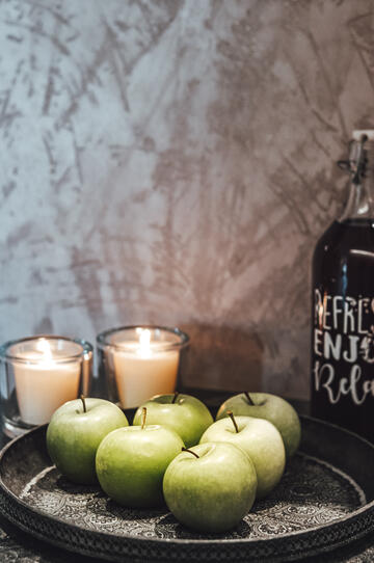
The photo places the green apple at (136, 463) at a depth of 757 mm.
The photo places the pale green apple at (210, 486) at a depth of 716 mm.
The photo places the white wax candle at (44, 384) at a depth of 923 mm.
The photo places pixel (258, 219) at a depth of 995 mm.
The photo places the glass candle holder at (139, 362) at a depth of 948 mm.
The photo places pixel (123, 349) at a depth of 952 mm.
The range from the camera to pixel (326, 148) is 959 mm.
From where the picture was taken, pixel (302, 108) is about 960 mm away.
